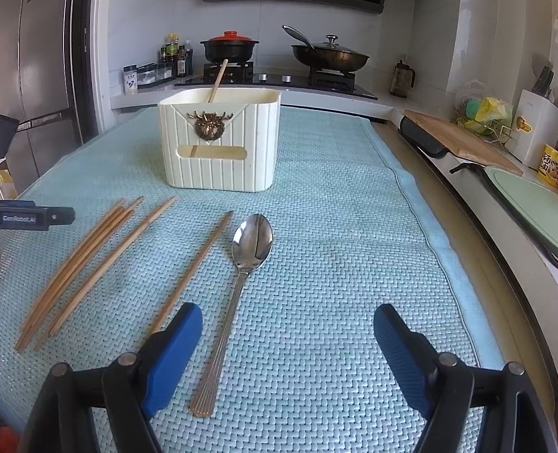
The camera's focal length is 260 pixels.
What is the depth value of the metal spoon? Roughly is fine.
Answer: ~25 centimetres.
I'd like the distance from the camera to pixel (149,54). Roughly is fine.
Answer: ~93 centimetres.
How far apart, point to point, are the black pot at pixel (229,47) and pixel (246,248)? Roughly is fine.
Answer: ~98 centimetres.
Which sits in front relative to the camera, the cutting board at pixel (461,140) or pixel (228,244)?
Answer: Pixel (228,244).
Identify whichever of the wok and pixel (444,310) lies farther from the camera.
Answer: The wok.
